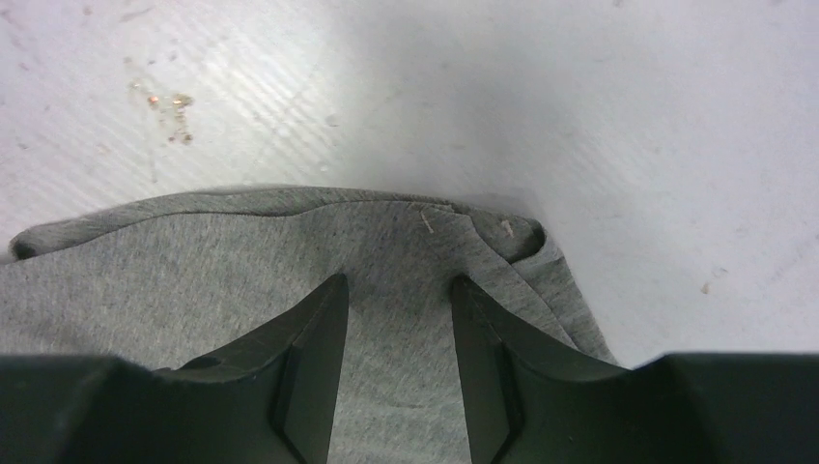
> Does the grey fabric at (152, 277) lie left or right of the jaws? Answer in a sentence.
In the photo, the grey fabric at (152, 277) is found to the left of the gripper.
